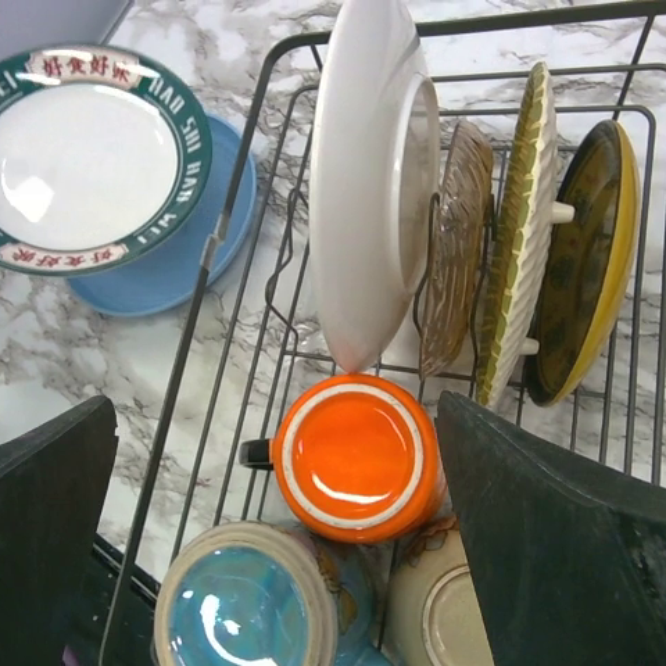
Operator: In a largest-first ranking, would it be wrong to place the green-rimmed white plate at <78, 144> ahead of the orange mug?
Robot: no
Operator: Which would more easily pass through a narrow gap, the green-rimmed white plate at <78, 144> or the orange mug?
Robot: the orange mug
